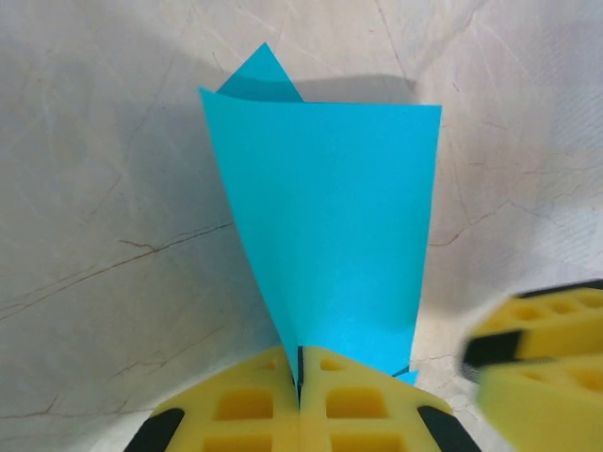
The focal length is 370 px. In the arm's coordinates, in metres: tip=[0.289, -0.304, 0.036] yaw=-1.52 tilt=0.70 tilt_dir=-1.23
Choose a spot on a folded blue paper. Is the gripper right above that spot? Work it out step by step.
Folded blue paper: at (329, 217)
Spot straight below the gripper: (260, 337)
Error right in the picture ≈ 0.024 m
Error up in the picture ≈ 0.032 m
Picture right, in the arm's axes = (cos(yaw), sin(yaw)) = (cos(-1.52), sin(-1.52)) = (0.051, -0.999)
Picture up, in the arm's axes = (-sin(yaw), cos(yaw)) = (0.999, 0.051)
Move = error right · picture right + error up · picture up = 0.024 · (0.051, -0.999) + 0.032 · (0.999, 0.051) = (0.033, -0.022) m
New position = tip + move = (0.289, -0.304) + (0.033, -0.022) = (0.322, -0.326) m
Length of the move = √(0.033² + (-0.022)²) = 0.040 m
Lined up (within 0.02 m)? 0.040 ≥ 0.02, so no
